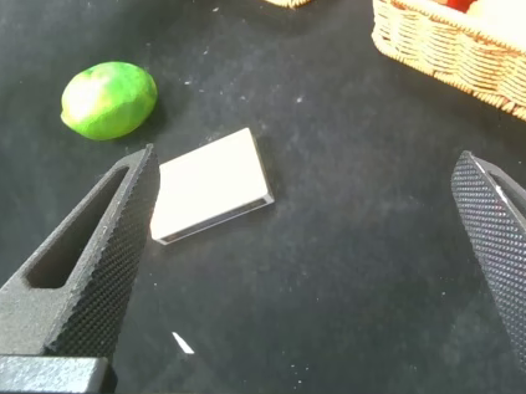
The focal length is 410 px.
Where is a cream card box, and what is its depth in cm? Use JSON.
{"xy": [210, 185], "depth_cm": 31.2}
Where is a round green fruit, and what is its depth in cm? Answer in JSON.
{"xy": [108, 100], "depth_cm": 33.7}
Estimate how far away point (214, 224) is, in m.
0.32
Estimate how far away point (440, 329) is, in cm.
24.1
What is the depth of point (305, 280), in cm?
27.8
